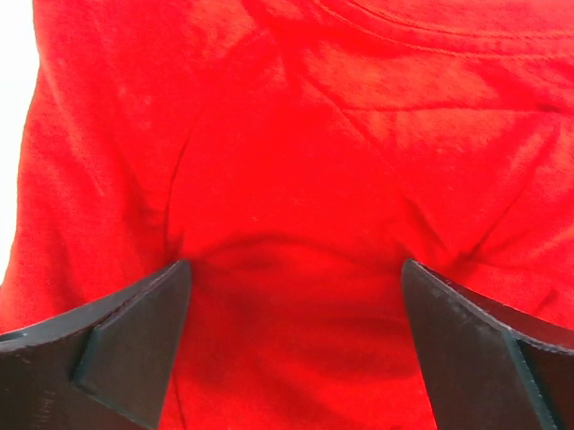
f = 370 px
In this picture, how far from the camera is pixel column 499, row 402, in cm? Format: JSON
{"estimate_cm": 7.5}
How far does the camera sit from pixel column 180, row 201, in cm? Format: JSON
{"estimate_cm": 14.4}
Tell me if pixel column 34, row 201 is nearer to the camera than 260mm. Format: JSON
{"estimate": true}
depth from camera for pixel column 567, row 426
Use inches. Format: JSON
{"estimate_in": 2.3}
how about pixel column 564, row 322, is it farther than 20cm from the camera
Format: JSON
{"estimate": false}
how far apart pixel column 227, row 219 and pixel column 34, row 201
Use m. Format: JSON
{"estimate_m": 0.070}
